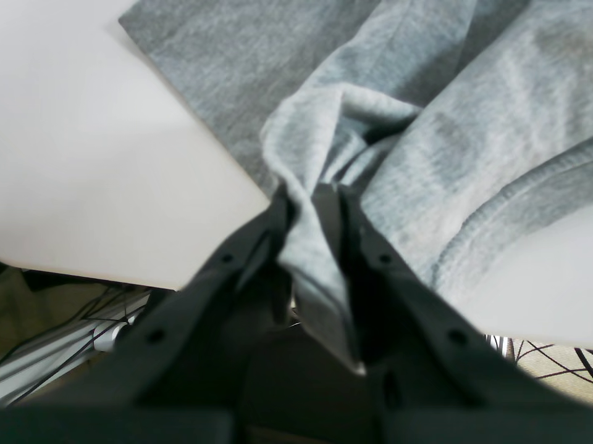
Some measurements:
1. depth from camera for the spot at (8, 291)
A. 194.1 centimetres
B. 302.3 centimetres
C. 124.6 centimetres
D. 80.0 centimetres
C.
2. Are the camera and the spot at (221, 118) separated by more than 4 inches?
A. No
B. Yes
B.
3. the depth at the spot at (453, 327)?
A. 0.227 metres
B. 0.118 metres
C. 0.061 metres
C.
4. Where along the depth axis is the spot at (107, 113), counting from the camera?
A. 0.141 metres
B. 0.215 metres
B.
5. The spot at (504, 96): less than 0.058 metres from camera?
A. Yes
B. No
B.
